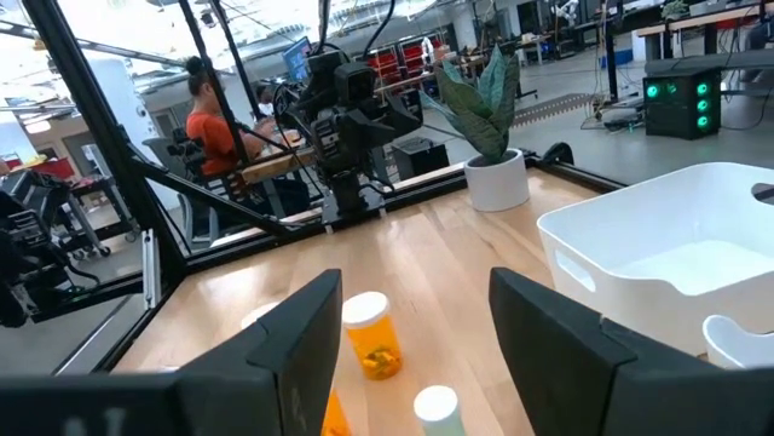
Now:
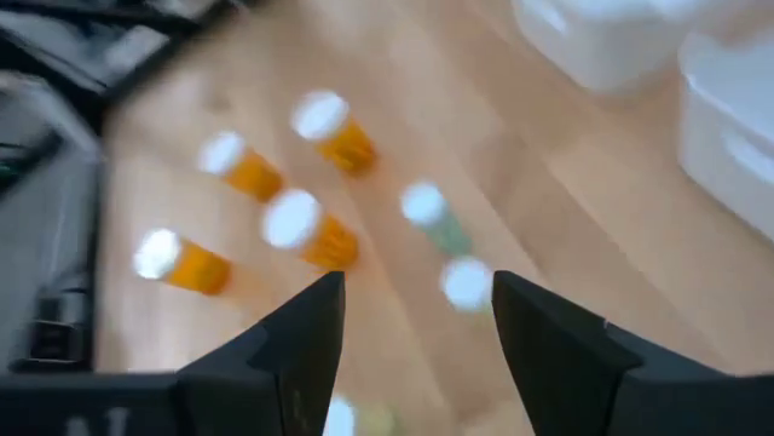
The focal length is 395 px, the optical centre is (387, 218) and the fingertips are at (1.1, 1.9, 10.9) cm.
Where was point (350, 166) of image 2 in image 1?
[373, 367]
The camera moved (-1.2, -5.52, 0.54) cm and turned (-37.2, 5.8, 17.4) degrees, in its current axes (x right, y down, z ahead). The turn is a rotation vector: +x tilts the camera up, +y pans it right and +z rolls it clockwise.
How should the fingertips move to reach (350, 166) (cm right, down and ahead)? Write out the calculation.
In image 1: (373, 367)
Lens distortion: small
Without the rotation = (373, 367) rotated by (37.2, -5.8, -17.4) degrees = (338, 108)
Shift in y = 108 - 166 = -58 px
Pixels from centre = 108 - 218 = -110 px
Depth = (focal length * move down - pixels from centre * move ahead) / shift = (395 * (-5.52) - (-110) * 0.54) / (-58) = (-2180.4 - (-59.4)) / (-58) = -2121 / (-58) = 36.6 cm
Right of the camera = (x - centre x) * depth / focal length = (350 - 387) * 36.6 / 395 = -3.4 cm
Down from the camera = (y - centre y) * depth / focal length = (166 - 218) * 36.6 / 395 = -4.8 cm
Offset = (right, down, depth) - fingertips = (-3.4, -4.8, 36.6) - (1.1, 1.9, 10.9) = (-4.5, -6.7, 25.7) cm
Is that point where the fingertips would close? no
